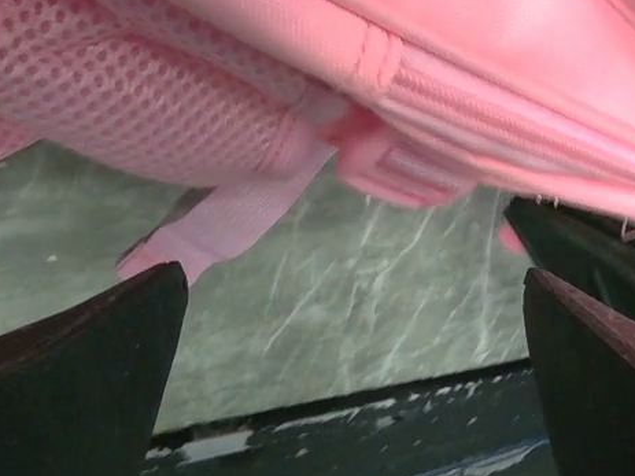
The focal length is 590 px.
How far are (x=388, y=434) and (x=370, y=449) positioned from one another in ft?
0.041

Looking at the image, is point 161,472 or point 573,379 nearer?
point 573,379

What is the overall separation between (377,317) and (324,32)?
205 millimetres

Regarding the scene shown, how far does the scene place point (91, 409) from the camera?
0.352ft

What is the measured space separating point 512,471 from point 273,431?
0.200m

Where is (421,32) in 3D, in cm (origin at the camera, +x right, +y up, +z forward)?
(2.0, 3.9, 10.8)

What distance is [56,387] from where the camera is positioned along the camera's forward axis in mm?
96

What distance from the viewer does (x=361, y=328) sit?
0.950 ft

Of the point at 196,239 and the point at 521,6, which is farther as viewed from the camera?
the point at 196,239

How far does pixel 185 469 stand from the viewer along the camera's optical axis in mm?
273

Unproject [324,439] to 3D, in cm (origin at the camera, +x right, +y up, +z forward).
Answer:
(0.4, -10.2, 30.5)

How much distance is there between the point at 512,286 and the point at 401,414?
0.313 feet

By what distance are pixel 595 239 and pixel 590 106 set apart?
0.075 metres

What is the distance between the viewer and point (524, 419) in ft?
1.272

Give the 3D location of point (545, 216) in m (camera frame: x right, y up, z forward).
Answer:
(0.081, 0.008, 0.202)

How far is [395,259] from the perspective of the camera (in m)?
0.283

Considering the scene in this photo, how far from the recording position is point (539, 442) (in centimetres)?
40.2

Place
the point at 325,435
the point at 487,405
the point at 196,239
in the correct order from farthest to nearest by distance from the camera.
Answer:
the point at 487,405, the point at 325,435, the point at 196,239

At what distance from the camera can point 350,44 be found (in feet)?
0.347

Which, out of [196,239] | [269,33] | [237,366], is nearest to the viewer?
[269,33]

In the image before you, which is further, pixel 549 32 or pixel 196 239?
pixel 196 239

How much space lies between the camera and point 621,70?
0.430ft

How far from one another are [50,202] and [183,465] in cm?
13.4
